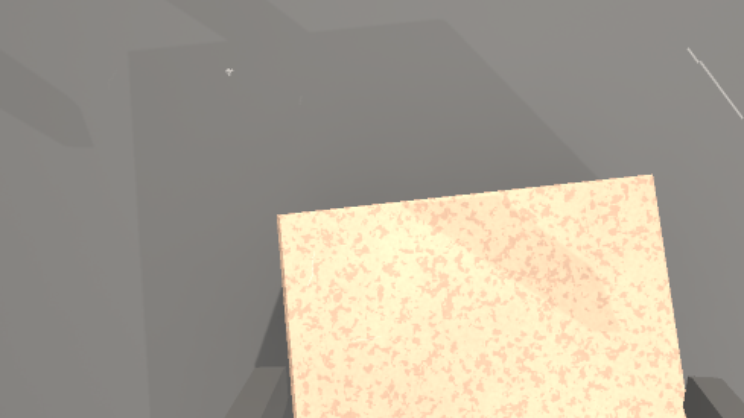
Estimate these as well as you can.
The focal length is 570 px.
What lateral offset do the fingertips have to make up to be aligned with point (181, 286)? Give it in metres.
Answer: 0.071 metres left
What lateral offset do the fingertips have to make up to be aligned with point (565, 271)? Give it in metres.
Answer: 0.017 metres right
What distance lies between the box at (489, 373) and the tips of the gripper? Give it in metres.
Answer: 0.009 metres
